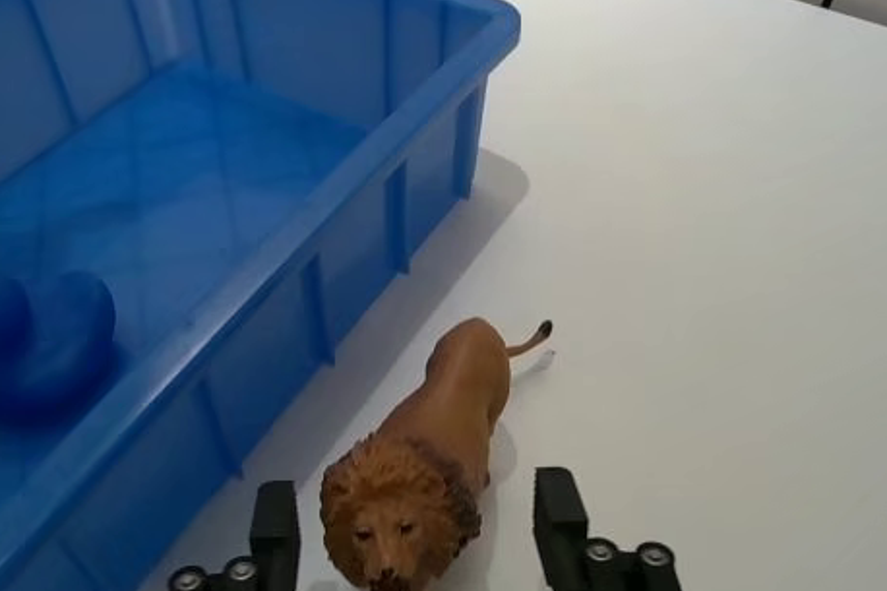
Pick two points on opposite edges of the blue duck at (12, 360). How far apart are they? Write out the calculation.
True size ≈ 4.1 cm
Endpoints: (11, 419), (14, 279)
Size in pixels = √((14 − 11)² + (419 − 279)²) = 140 px
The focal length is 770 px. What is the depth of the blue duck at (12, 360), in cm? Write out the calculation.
Depth = focal length × true size / size in pixels = 770 × 4.1 / 140 = 22.5 cm
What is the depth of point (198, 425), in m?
0.194
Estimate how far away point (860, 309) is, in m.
0.272
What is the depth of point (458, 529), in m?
0.156
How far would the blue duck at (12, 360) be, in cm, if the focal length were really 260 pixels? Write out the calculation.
Depth = focal length × true size / size in pixels = 260 × 4.1 / 140 = 7.6 cm
